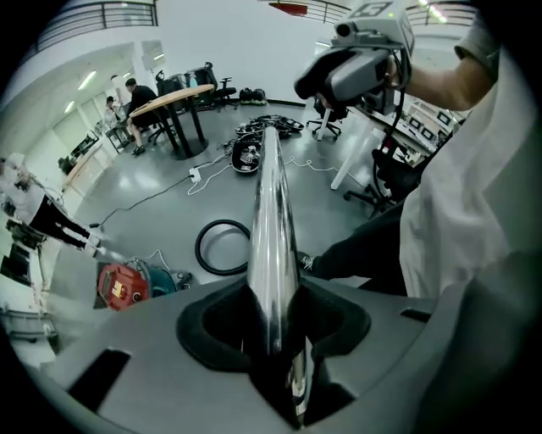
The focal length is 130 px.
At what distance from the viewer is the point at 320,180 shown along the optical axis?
4.309ft

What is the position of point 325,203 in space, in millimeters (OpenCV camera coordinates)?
(522, -105, 1147)

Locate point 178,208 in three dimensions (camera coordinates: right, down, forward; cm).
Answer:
(-83.9, -5.5, 102.8)

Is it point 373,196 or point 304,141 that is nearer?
point 373,196

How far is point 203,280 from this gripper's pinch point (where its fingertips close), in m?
0.88

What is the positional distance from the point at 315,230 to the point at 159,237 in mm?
1301

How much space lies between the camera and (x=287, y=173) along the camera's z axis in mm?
1327

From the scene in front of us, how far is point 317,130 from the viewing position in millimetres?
2042

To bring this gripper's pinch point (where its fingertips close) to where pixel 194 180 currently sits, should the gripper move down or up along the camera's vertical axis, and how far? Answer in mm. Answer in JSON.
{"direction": "up", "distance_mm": 408}

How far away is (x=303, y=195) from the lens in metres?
1.18

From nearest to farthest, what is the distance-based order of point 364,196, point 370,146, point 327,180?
1. point 364,196
2. point 327,180
3. point 370,146

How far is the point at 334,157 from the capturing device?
1.59 m

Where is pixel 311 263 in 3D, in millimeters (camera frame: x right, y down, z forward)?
(276, 324, 808)

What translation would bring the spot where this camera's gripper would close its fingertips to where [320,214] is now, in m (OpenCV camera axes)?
(0.434, -0.054, 0.969)

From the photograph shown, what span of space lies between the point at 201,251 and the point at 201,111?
11.630 feet

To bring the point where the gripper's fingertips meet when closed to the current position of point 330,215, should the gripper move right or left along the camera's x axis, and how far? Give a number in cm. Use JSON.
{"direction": "right", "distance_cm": 53.2}

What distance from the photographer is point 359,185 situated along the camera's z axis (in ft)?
4.35

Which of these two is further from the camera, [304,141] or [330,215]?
[304,141]

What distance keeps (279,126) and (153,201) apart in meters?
1.97

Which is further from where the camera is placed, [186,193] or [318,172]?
[318,172]

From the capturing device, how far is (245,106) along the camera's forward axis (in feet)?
8.68

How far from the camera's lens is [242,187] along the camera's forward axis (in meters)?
1.19

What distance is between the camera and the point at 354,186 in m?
1.31

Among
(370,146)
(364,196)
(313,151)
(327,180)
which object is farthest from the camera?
(370,146)

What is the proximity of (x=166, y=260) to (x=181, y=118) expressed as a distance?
340.5cm

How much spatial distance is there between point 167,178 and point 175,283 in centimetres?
120.2

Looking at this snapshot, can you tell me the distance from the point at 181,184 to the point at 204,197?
1.209 ft
